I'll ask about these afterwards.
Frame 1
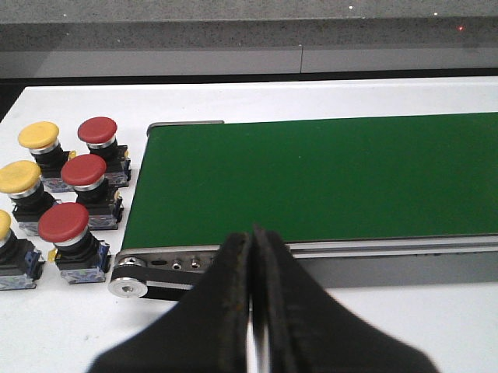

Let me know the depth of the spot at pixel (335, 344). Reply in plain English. Depth: 6.1 cm.
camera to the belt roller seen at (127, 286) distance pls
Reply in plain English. 27.7 cm or so.
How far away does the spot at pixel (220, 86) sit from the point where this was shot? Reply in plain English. 57.4 cm, roughly.
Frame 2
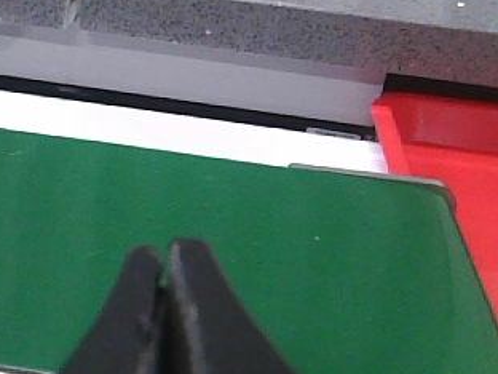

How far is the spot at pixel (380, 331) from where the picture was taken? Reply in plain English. 29.7 cm or so.
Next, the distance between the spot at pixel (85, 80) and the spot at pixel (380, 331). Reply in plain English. About 33.8 cm.
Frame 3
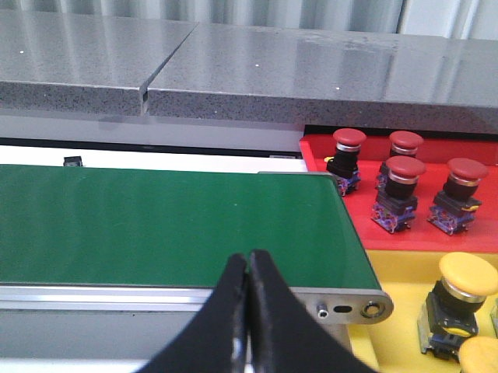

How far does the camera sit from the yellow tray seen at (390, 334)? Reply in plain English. 30.2 cm.
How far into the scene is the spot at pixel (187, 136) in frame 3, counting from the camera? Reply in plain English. 55.3 cm or so.
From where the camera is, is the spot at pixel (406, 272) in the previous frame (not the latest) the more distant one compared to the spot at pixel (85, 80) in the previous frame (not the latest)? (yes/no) No
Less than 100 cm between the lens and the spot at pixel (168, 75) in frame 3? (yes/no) Yes
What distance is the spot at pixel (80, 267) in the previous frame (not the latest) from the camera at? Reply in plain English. The depth is 29.9 cm.
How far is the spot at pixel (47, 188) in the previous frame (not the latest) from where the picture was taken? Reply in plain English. Depth: 33.9 cm.
